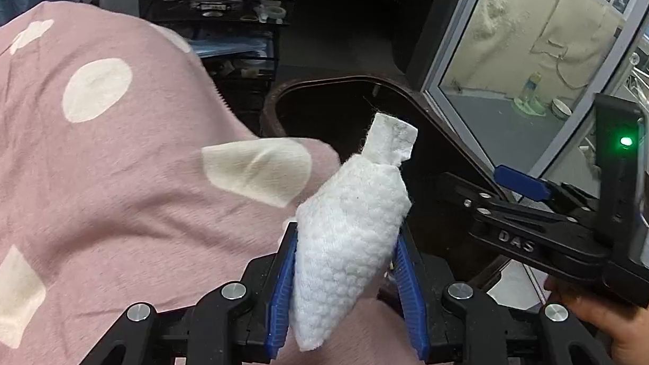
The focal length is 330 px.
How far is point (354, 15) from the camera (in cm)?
251.2
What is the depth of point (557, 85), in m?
1.961
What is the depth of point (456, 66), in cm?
161.0
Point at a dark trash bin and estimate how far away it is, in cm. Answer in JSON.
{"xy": [334, 111], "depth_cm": 43.9}
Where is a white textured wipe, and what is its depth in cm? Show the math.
Location: (348, 224)
Edges: (308, 200), (388, 262)
Span in the image = √((388 - 308)² + (262 - 200)²) = 101 px
Actual span ≈ 3.6 cm
Depth = focal length · actual span / span in the image = 330 · 3.6 / 101 = 11.8 cm
